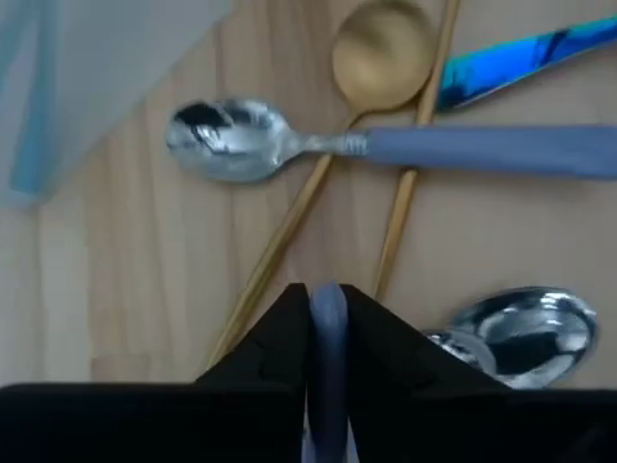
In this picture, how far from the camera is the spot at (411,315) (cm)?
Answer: 15.6 cm.
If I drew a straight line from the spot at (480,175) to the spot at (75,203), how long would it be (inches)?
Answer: 6.7 in.
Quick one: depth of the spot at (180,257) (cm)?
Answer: 17.1 cm.
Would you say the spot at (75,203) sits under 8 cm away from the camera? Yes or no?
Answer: No.
